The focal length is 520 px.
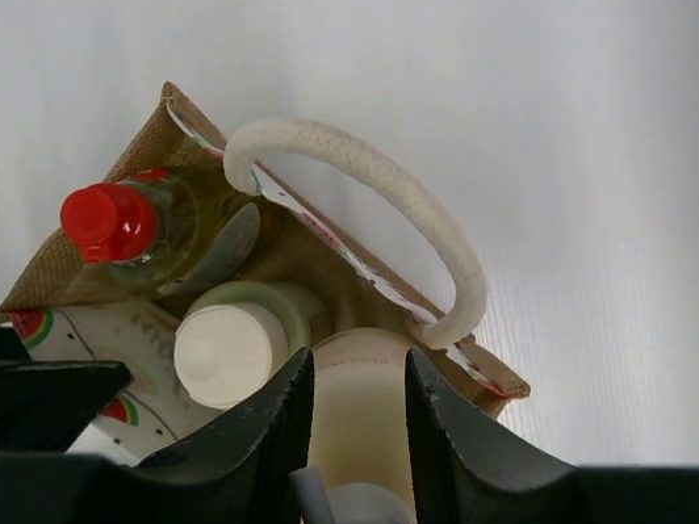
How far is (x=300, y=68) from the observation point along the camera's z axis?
38.9 cm

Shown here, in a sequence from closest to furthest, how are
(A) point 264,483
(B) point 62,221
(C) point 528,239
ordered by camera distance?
(A) point 264,483, (B) point 62,221, (C) point 528,239

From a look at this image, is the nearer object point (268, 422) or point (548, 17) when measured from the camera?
point (268, 422)

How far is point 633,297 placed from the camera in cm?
37.2

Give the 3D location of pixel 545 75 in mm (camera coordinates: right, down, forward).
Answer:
(146, -138, 380)

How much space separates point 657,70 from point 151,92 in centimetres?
37.7

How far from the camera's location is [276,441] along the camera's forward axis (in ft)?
0.273

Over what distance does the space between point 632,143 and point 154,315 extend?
35.9 centimetres

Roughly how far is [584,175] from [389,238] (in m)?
0.152

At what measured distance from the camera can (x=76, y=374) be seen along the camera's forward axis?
22.8 centimetres

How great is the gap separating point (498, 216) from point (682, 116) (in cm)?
15.6

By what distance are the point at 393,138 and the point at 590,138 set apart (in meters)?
0.146

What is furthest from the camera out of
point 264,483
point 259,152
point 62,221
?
point 62,221

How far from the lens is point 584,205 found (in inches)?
14.80

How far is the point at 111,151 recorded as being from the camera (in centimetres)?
39.4

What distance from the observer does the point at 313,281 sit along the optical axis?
384 mm

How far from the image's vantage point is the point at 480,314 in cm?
16.4

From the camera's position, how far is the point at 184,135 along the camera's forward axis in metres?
0.255

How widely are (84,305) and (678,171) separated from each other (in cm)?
40.8

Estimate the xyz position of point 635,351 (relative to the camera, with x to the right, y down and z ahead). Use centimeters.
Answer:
(21.4, 6.7, 37.1)

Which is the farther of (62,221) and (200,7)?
(200,7)

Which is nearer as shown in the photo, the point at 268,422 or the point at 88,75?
the point at 268,422

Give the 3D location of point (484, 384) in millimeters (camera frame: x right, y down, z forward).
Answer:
(62, 56, 232)
